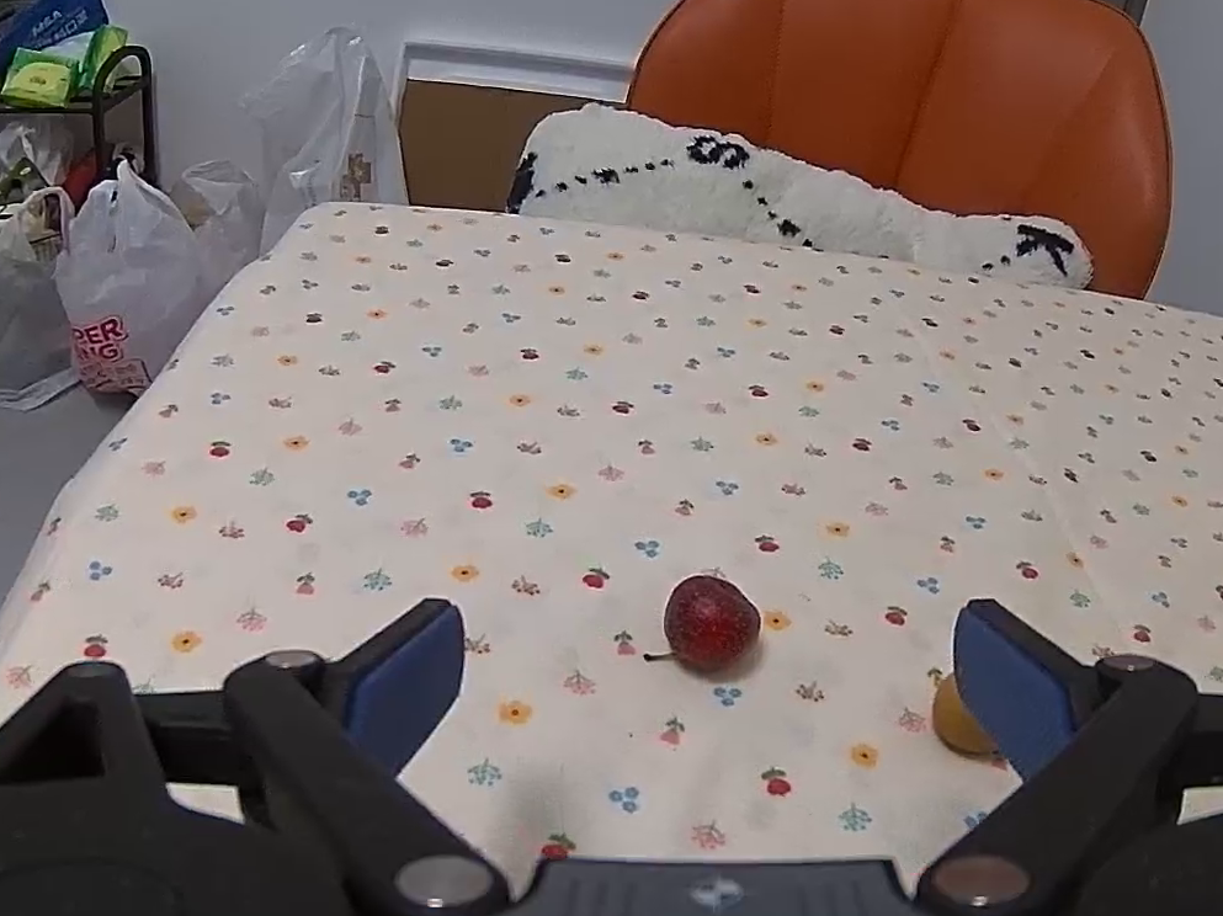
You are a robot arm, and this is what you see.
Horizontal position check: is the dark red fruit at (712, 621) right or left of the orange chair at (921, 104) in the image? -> Left.
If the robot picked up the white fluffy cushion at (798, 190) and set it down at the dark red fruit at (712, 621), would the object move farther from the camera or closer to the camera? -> Closer.
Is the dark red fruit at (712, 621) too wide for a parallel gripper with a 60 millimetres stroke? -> No.
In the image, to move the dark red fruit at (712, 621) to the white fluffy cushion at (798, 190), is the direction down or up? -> Up.
